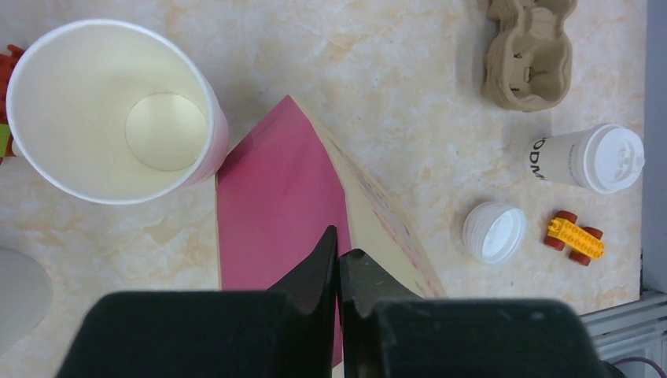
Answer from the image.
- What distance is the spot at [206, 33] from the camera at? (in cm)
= 39
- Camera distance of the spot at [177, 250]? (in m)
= 0.41
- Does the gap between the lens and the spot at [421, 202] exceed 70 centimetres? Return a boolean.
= False
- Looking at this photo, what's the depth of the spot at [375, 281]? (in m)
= 0.09
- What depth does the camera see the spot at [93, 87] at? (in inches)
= 7
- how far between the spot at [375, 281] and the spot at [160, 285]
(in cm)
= 40
